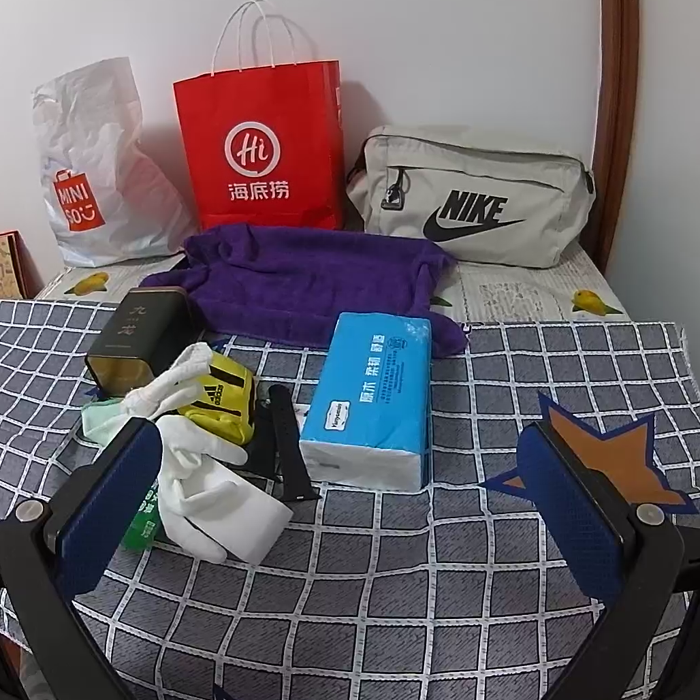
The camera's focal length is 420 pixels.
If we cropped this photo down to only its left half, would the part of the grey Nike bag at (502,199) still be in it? no
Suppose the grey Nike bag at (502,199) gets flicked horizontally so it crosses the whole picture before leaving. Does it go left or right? left
